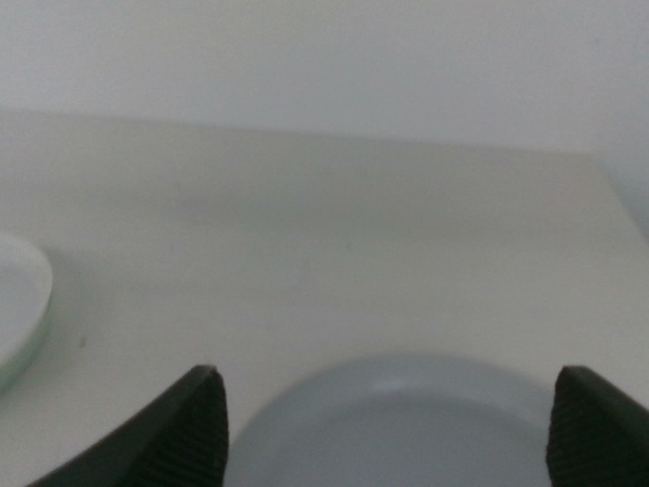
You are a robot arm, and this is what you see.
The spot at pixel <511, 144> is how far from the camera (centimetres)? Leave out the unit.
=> 63
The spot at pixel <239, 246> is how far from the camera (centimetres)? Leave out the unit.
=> 45
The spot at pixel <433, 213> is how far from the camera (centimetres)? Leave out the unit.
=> 50
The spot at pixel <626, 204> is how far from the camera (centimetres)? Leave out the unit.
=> 65
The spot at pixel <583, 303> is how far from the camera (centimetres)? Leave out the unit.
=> 40
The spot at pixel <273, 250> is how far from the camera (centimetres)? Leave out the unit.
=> 45
